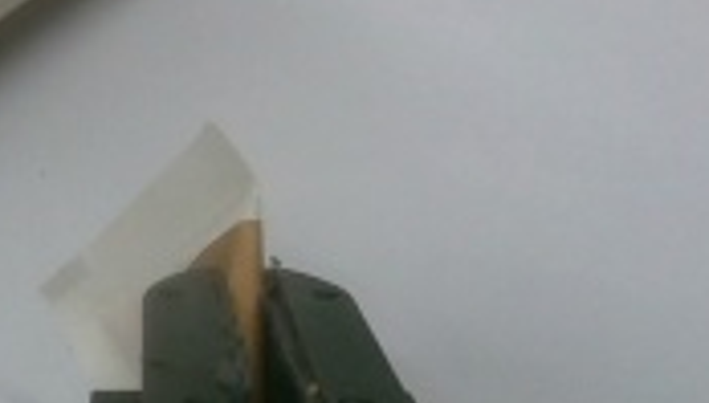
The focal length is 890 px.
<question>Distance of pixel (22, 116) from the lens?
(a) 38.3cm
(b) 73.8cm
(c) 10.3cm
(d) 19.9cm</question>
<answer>d</answer>
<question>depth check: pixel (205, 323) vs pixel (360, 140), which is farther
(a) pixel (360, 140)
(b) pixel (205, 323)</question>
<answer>a</answer>
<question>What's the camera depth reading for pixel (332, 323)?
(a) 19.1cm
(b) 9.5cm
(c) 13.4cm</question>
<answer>b</answer>
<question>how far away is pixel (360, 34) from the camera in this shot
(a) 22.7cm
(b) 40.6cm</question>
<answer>a</answer>
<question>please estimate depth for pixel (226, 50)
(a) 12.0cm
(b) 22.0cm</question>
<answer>b</answer>
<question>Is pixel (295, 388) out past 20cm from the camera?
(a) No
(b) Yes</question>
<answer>a</answer>
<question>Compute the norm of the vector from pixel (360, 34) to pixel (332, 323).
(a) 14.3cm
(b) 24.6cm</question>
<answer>a</answer>
